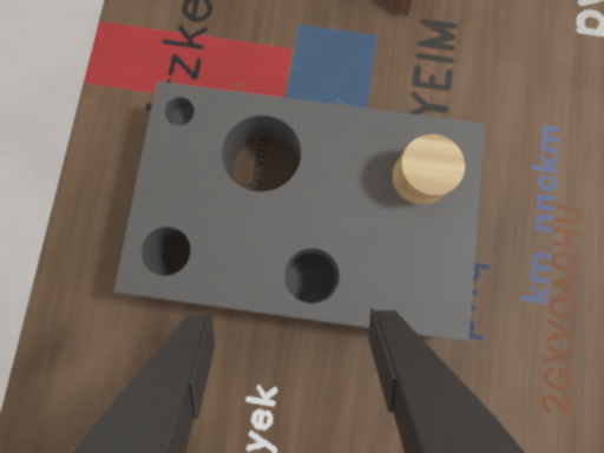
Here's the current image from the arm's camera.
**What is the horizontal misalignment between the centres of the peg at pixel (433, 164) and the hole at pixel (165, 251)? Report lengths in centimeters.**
10

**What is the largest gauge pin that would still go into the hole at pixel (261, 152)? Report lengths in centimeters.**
3

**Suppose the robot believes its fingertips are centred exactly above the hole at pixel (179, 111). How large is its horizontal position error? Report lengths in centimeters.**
9

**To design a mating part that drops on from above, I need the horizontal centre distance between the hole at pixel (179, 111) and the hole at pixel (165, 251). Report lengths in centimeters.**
6

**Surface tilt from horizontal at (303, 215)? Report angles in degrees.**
0

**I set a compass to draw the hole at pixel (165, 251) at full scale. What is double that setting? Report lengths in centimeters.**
2

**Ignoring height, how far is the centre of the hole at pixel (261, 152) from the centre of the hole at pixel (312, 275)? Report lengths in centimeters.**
5

